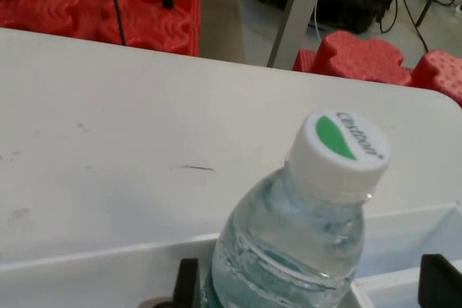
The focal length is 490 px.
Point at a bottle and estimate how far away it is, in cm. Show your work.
Pixel: (294, 251)
Edge pixels: (241, 199), (361, 253)
Span in pixels = sqrt((361 - 241)**2 + (253 - 199)**2) = 132 px
Physical span ~ 5.2 cm
Depth = focal length * physical span / span in pixels = 490 * 5.2 / 132 = 19.3 cm
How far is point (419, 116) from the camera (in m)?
0.528
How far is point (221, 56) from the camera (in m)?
1.523
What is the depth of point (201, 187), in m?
0.401
